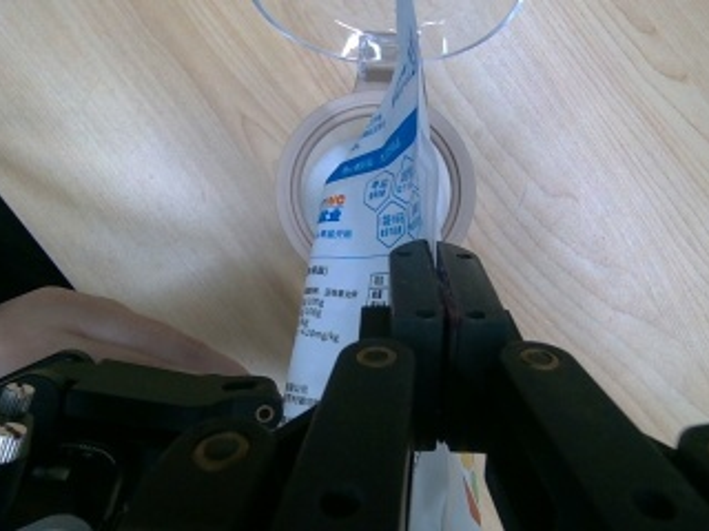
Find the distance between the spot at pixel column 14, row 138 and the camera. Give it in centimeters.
28.7cm or so.
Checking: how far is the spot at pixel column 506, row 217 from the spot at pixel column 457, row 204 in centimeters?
Just about 10.1cm.
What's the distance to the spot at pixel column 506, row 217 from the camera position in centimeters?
Depth: 27.8cm.
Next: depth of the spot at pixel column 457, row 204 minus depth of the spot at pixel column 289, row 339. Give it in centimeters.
I'd say -9.8cm.
